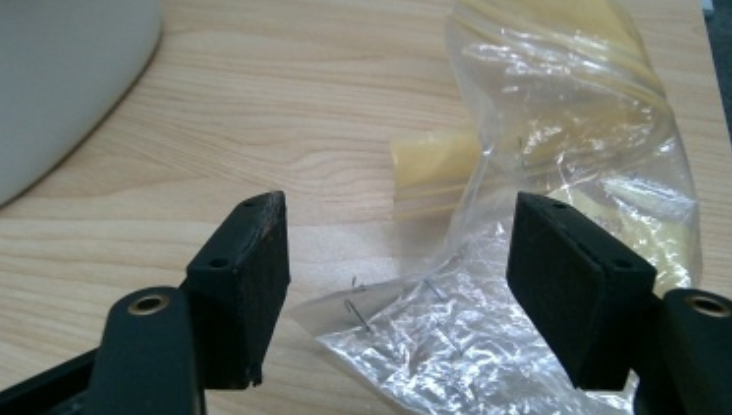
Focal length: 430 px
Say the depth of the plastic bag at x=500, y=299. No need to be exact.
Somewhere near 15 centimetres.
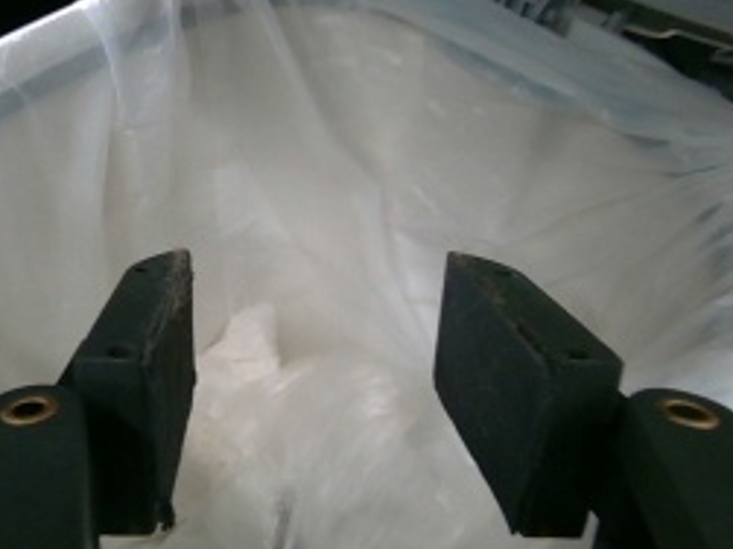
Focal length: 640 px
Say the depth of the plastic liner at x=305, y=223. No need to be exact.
Somewhere near 28 centimetres.
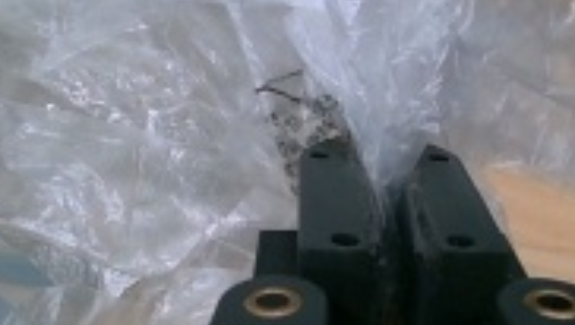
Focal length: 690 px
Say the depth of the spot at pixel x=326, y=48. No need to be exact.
Somewhere near 11 centimetres.
